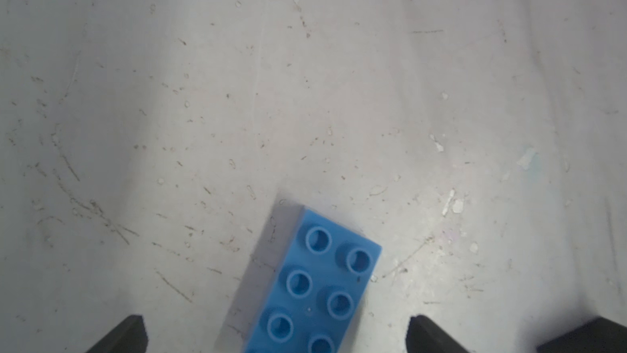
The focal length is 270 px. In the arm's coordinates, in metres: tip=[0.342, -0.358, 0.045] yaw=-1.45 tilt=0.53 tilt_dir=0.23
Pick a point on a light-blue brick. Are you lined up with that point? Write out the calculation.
Light-blue brick: at (307, 307)
Where the gripper would land: (282, 325)
Error right in the picture ≈ 0.010 m
Error up in the picture ≈ 0.005 m
Picture right, in the arm's axes = (cos(yaw), sin(yaw)) = (cos(-1.45), sin(-1.45)) = (0.121, -0.993)
Picture up, in the arm's axes = (-sin(yaw), cos(yaw)) = (0.993, 0.121)
Move = error right · picture right + error up · picture up = 0.010 · (0.121, -0.993) + 0.005 · (0.993, 0.121) = (0.006, -0.009) m
Target = tip + move = (0.342, -0.358) + (0.006, -0.009) = (0.348, -0.367) m
Distance to move = √(0.006² + (-0.009)²) = 0.011 m
Lined up (within 0.02 m)? 0.011 < 0.02, so yes
